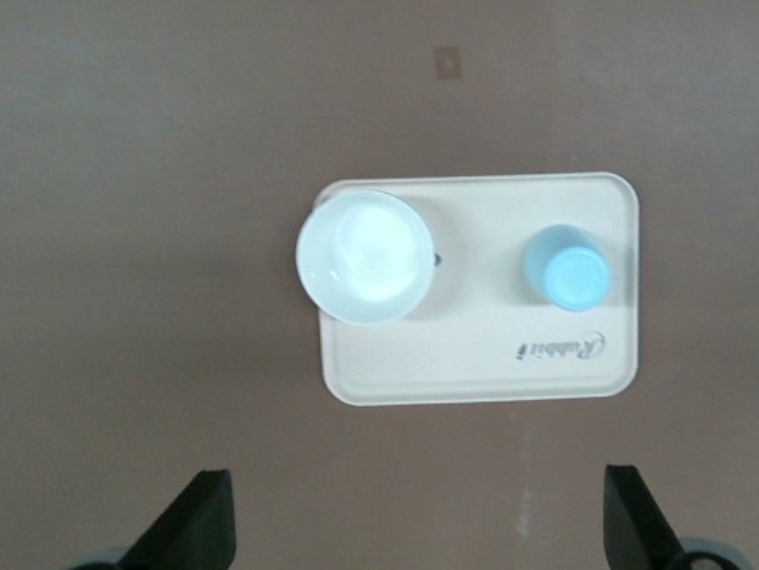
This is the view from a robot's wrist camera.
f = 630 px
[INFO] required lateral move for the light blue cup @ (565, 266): right
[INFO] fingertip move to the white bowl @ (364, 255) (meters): left 0.080, then up 0.013, then forward 0.419
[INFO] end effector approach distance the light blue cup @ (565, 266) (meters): 0.353
